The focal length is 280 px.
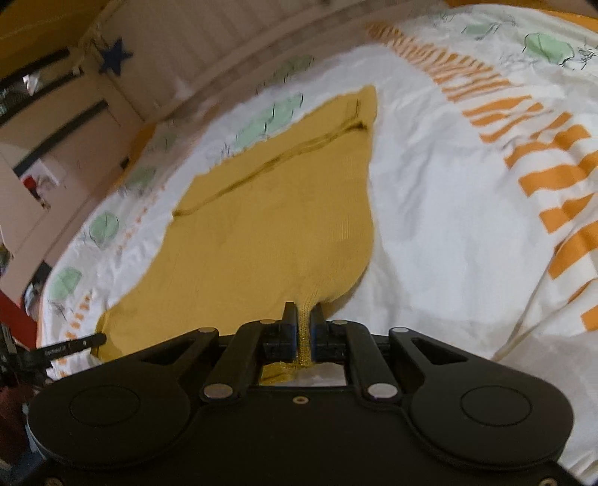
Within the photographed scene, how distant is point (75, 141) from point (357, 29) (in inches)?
57.04

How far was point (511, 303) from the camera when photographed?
0.415 feet

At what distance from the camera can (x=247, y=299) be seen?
21.9 centimetres

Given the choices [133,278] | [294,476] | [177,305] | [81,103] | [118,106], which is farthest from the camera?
[118,106]

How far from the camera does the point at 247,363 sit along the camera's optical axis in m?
0.070

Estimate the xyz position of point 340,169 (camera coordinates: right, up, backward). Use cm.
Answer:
(4.3, 8.3, -29.6)

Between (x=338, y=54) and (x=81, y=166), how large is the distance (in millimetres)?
1275

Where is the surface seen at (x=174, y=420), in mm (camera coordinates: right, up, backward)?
(-26, -35, -44)

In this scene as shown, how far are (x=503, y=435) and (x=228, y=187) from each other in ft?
1.569

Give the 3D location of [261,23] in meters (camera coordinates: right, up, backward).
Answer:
(-0.196, 1.083, -1.035)

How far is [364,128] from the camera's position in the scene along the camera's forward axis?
334 millimetres

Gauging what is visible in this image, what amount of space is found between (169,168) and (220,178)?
24.59 inches

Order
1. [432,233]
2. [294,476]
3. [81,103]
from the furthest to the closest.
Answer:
[81,103] → [432,233] → [294,476]

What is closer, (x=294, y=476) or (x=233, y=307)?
(x=294, y=476)

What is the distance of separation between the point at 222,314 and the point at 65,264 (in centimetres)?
82.3

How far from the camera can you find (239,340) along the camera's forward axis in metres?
0.084

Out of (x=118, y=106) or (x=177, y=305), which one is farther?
(x=118, y=106)

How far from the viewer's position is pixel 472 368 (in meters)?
0.058

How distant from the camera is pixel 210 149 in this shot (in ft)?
2.647

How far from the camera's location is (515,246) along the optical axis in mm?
142

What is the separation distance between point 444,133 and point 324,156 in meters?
0.151

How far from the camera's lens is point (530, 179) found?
0.150m

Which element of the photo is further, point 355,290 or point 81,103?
point 81,103
